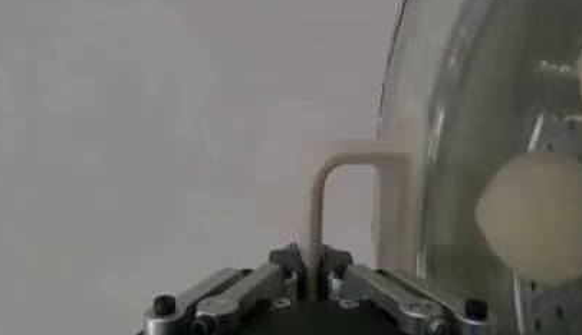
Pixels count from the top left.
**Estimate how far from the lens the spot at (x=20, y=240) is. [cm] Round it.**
53

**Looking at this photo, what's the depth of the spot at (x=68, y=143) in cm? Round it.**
50

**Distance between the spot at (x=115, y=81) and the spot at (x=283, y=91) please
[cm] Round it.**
18

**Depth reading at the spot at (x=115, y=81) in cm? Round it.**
49

